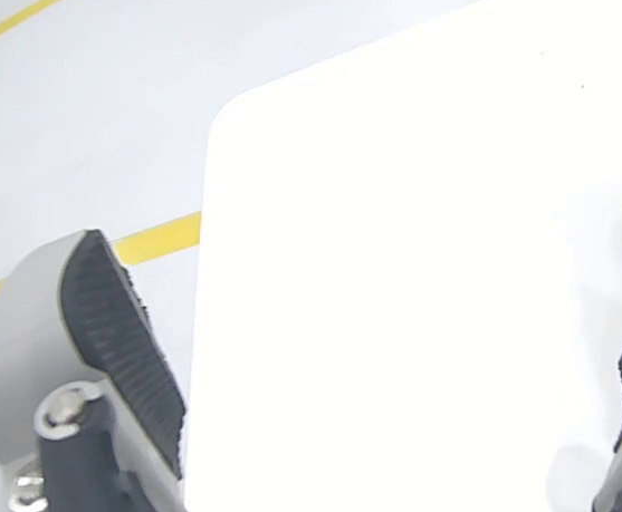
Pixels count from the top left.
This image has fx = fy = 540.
The estimated depth of the point at column 35, row 186 from the camera is 1964mm.
The camera is separated from the point at column 374, row 105 by 529mm.
The camera is separated from the point at column 590, row 306 by 359mm.
